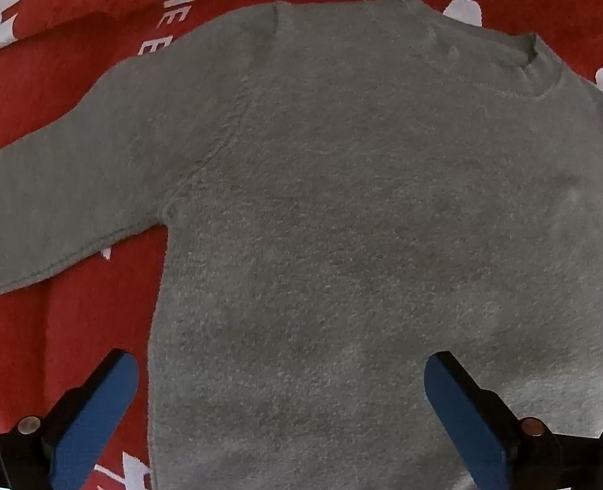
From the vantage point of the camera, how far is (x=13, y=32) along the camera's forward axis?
0.183m

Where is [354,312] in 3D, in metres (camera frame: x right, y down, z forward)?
(0.028, 0.035, 0.178)

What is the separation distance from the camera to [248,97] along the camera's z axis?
195 millimetres

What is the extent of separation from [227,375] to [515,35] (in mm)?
357

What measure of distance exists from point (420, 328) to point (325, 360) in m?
0.055

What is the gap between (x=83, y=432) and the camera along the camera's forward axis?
65 mm

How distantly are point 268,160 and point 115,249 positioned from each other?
0.347 feet

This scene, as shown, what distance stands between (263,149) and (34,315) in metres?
0.192

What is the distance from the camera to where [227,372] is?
171 mm

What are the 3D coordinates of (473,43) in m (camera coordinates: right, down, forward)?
(0.140, -0.158, 0.215)

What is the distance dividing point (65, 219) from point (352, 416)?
8.19 inches

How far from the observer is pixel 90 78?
0.694 feet

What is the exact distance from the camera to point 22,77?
0.189 metres

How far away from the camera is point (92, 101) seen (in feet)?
0.639

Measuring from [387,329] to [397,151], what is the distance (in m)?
0.102

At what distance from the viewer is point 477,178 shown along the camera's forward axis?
198 millimetres

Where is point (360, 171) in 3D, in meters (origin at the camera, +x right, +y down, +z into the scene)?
(0.034, -0.041, 0.192)

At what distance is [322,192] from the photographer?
18.9 cm
